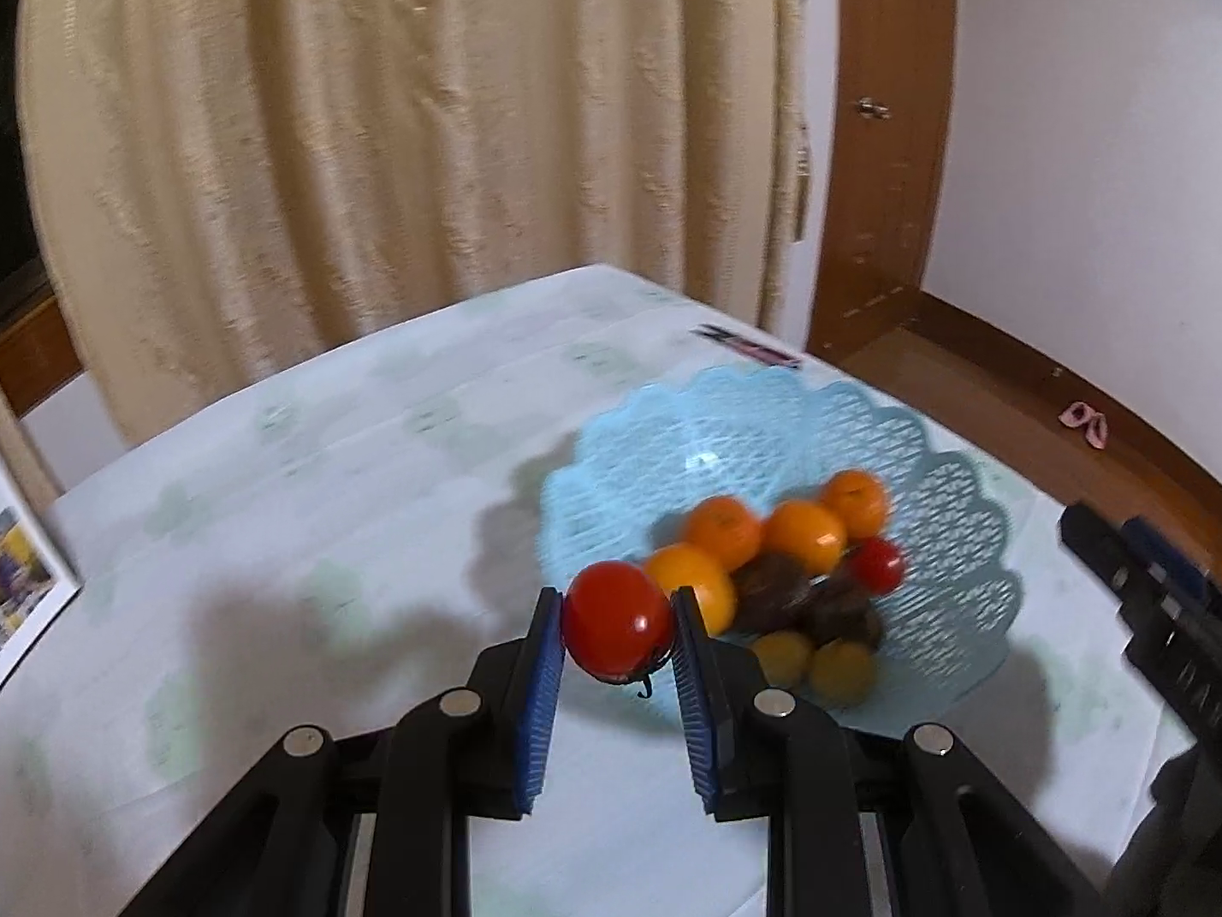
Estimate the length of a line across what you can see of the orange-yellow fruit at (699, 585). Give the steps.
Actual size ≈ 4.2 cm
Opposite edges: (661, 549), (734, 617)
Size in the image = √((734 - 661)² + (617 - 549)²) = 100 px
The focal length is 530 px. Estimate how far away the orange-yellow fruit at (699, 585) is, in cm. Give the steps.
Depth = focal length × actual size / size in the image = 530 × 4.2 / 100 = 22.3 cm
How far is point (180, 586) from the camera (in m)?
0.24
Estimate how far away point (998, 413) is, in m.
1.66
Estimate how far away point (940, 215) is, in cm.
179.9
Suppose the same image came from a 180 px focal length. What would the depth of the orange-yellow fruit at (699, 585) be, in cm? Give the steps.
Depth = focal length × actual size / size in the image = 180 × 4.2 / 100 = 7.6 cm
